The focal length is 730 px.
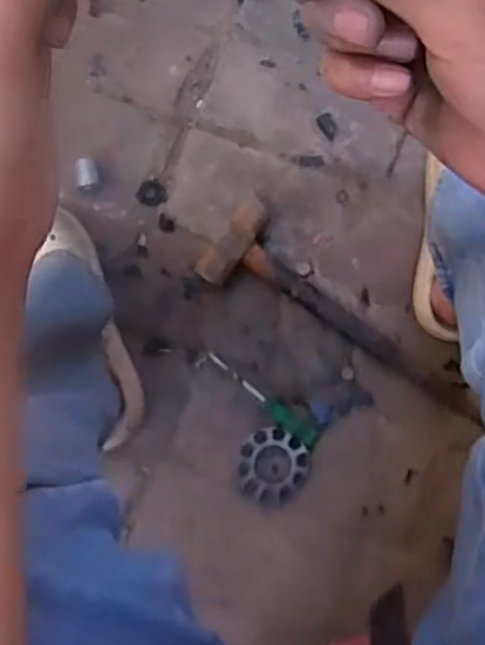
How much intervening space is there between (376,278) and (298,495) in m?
0.249

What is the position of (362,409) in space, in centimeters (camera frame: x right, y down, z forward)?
(13.2, 9.3, 80.4)

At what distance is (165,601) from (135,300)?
0.423m

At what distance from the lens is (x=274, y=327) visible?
2.641 ft

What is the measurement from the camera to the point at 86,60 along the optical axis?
823 millimetres

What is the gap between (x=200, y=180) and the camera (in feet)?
2.640

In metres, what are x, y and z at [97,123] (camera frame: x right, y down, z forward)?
(-0.160, -0.220, 0.800)

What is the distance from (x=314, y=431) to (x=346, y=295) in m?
0.150

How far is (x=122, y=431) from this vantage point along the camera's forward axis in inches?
30.75

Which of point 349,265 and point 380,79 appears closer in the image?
point 380,79

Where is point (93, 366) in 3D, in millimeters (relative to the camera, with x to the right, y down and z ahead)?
(-122, 35, 621)

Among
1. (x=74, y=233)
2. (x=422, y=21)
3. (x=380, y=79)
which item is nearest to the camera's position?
(x=422, y=21)

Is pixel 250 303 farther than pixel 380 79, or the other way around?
pixel 250 303

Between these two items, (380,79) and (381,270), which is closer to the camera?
(380,79)

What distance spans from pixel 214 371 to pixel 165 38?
1.255ft

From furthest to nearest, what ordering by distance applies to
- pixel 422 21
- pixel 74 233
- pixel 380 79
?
pixel 74 233, pixel 380 79, pixel 422 21

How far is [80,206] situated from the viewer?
796 millimetres

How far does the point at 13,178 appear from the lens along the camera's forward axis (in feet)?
0.778

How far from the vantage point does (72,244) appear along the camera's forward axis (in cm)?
75.8

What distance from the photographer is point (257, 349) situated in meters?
0.805

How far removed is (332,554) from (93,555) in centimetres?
46.6

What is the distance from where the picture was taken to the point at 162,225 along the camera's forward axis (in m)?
0.808

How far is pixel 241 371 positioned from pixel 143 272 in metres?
0.153
